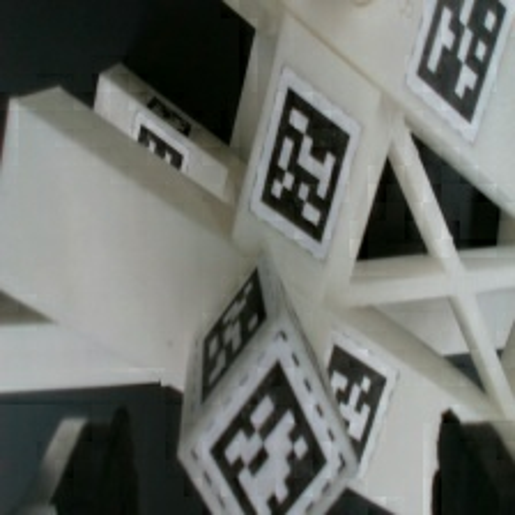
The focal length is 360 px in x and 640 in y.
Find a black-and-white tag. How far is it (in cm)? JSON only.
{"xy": [304, 164], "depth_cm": 10.5}
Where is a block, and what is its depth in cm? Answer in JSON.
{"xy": [263, 431], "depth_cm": 8.2}
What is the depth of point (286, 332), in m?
0.078
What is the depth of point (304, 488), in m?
0.086
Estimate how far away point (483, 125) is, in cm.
10.9
